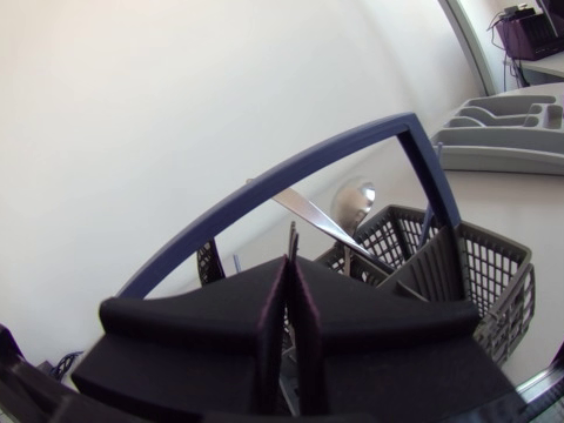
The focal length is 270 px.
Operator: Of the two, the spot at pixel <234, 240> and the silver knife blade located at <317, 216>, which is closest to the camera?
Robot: silver knife blade located at <317, 216>
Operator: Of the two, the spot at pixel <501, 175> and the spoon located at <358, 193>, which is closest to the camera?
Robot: spoon located at <358, 193>
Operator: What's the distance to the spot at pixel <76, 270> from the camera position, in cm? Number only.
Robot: 54.1
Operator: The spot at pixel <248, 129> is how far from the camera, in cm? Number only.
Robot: 63.5
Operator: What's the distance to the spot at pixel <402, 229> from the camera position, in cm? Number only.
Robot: 23.3
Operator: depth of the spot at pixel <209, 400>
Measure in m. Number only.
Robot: 0.036
